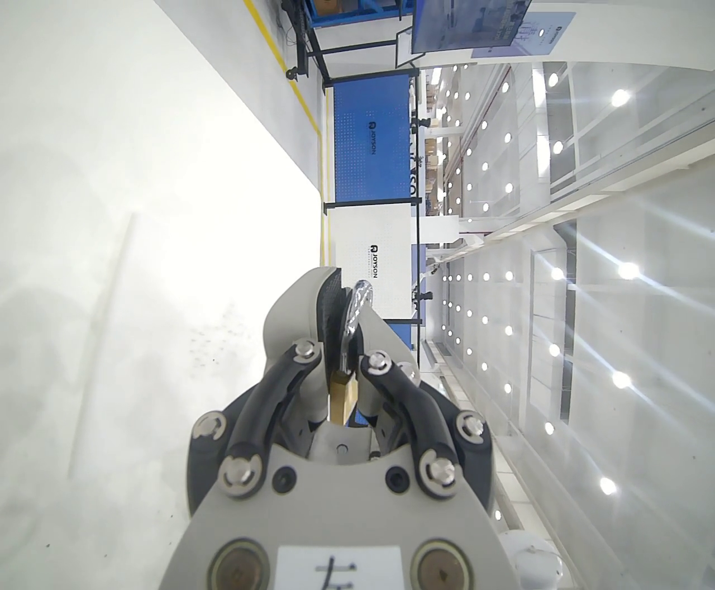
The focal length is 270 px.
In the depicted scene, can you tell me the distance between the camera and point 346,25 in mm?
2260

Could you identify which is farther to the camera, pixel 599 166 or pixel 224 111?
pixel 599 166

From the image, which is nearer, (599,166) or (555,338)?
(599,166)

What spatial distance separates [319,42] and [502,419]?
7.870 meters

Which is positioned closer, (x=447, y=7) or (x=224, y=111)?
(x=224, y=111)

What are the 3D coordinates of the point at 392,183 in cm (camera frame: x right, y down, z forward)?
(49.9, -123.3, 295.0)

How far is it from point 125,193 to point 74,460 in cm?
19.4

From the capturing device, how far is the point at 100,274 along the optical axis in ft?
0.595

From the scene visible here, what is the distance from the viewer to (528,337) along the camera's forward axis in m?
5.656

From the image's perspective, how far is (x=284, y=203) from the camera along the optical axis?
0.482m

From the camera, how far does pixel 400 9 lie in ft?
6.191

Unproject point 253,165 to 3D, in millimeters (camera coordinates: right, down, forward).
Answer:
(-134, -185, 378)

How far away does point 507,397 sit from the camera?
6.272 m

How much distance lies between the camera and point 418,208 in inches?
115.93

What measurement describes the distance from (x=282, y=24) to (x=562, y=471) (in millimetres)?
7564

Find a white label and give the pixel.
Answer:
(337, 565)

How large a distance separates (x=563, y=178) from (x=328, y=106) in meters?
4.323

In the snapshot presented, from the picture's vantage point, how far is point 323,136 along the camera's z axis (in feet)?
9.795
